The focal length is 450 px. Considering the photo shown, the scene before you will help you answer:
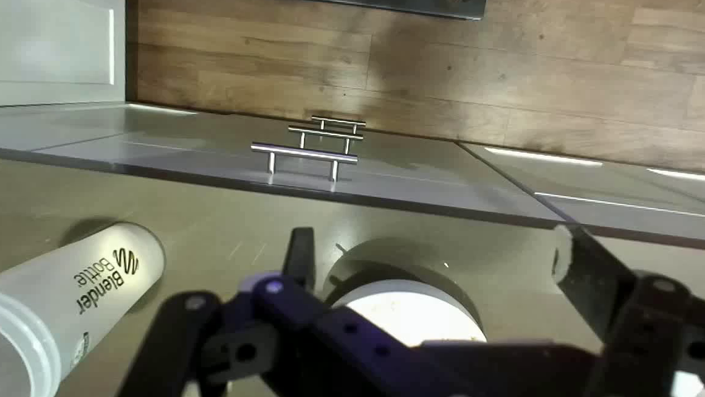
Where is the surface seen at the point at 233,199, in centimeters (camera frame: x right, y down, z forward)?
(-11.2, 0.1, 42.1)

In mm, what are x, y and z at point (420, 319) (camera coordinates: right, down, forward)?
(58, 102, 375)

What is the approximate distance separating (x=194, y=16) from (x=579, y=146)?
1203mm

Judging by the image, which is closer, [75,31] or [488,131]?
[75,31]

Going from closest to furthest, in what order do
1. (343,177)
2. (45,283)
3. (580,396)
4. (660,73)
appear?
(580,396), (45,283), (343,177), (660,73)

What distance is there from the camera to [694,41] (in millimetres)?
1258

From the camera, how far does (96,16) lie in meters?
1.068

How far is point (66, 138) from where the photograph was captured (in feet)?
1.831

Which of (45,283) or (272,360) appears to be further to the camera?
(45,283)

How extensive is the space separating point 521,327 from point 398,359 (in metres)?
0.400

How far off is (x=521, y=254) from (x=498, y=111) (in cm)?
100.3

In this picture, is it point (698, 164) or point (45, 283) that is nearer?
point (45, 283)

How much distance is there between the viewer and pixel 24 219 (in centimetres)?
43.4

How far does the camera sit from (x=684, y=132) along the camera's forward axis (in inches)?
52.35

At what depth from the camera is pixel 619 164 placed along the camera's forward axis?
1287 millimetres

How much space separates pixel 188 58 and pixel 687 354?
141.2 cm

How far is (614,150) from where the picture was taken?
1353 millimetres

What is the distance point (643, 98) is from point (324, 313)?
1.517 metres

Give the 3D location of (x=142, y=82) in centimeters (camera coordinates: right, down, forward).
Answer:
(-62.7, -34.5, 133.9)

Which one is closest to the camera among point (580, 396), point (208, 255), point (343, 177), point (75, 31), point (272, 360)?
point (580, 396)

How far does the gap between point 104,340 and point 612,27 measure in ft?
4.657

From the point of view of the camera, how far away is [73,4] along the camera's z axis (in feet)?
3.224

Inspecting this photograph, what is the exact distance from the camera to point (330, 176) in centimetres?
52.9
